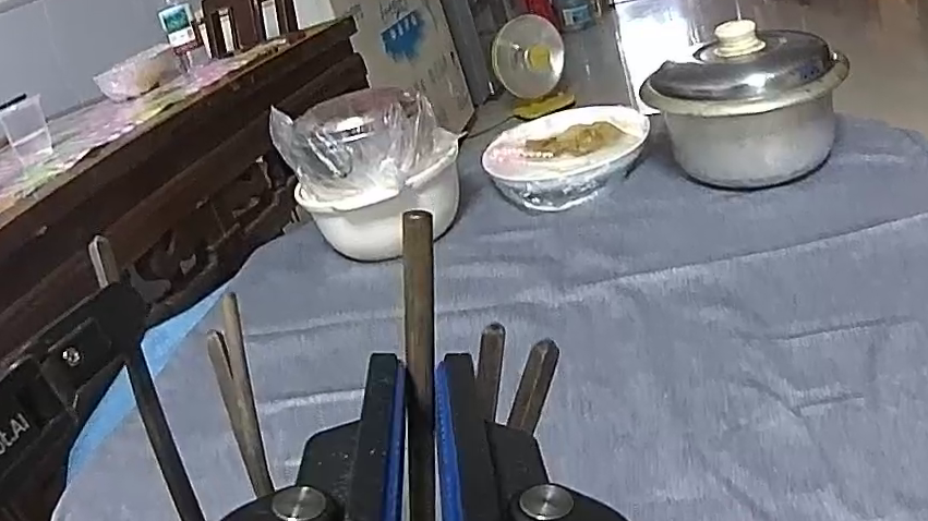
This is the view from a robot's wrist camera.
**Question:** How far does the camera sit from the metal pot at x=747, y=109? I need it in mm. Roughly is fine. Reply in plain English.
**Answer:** The metal pot at x=747, y=109 is at a depth of 528 mm.

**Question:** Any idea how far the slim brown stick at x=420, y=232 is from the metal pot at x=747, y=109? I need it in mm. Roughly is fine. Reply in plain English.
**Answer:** In the real scene, the slim brown stick at x=420, y=232 and the metal pot at x=747, y=109 are separated by 509 mm, point to point.

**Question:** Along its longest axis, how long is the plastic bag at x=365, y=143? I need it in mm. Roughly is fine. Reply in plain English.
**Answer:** The estimate for the length of the plastic bag at x=365, y=143 is 169 mm.

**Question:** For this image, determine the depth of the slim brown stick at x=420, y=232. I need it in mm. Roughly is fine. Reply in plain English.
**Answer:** The slim brown stick at x=420, y=232 appears at a camera distance of 119 mm.

